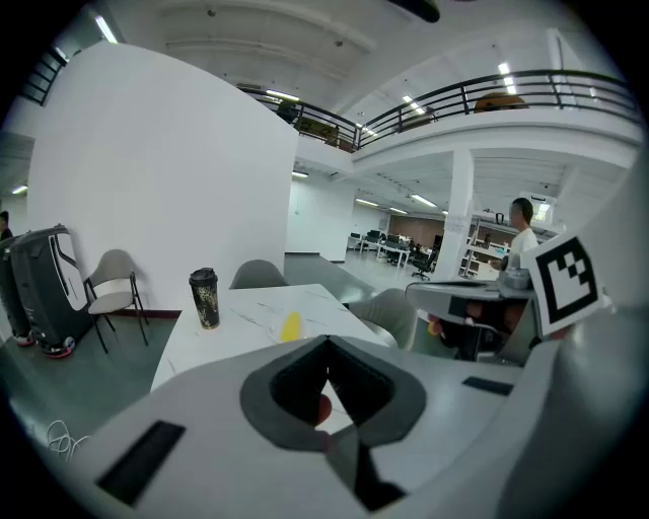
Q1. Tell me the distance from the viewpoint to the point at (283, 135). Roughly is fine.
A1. 124 centimeters

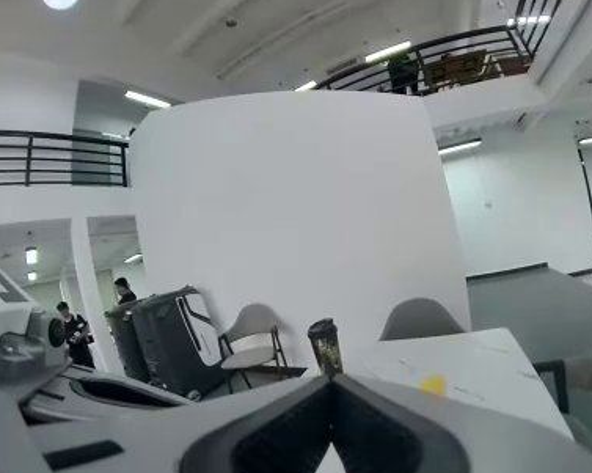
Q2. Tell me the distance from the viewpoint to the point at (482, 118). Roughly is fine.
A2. 234 centimeters

